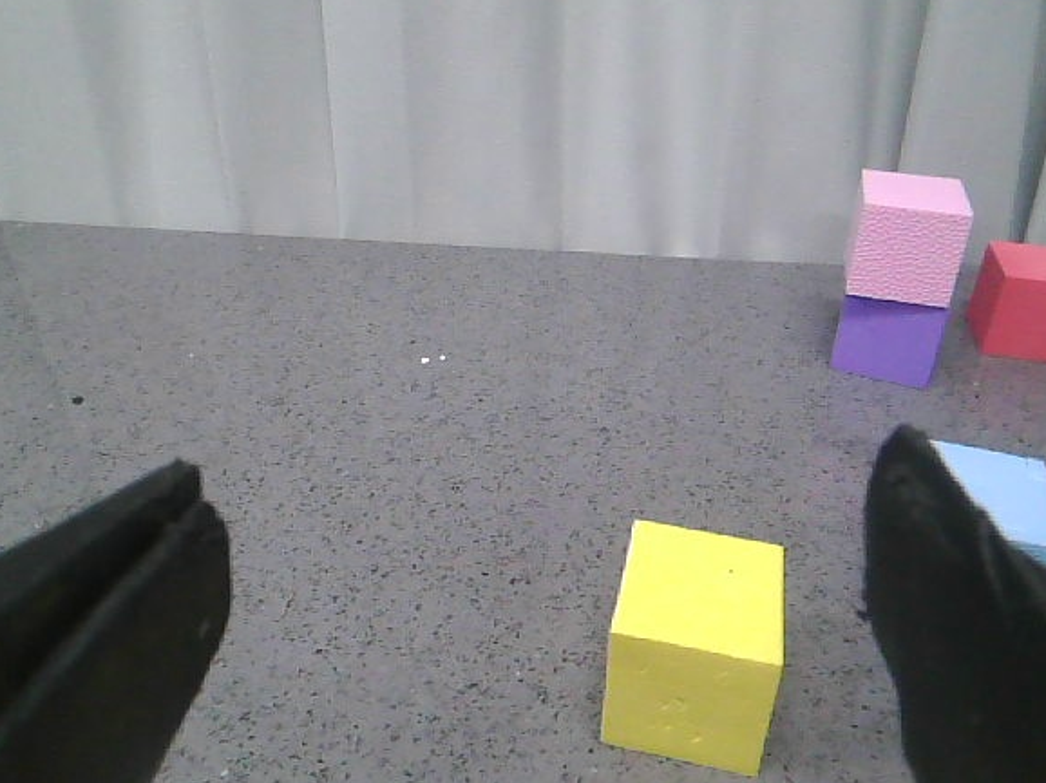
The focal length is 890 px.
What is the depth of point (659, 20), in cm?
64.7
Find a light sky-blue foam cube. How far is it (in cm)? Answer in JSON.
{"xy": [1008, 499], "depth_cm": 38.5}
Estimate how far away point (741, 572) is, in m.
0.338
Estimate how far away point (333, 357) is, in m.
0.580
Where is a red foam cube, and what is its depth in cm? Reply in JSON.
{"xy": [1036, 301], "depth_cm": 58.0}
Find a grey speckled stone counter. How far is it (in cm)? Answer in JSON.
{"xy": [442, 418], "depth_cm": 52.5}
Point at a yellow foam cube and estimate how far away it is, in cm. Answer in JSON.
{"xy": [695, 668], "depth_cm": 31.1}
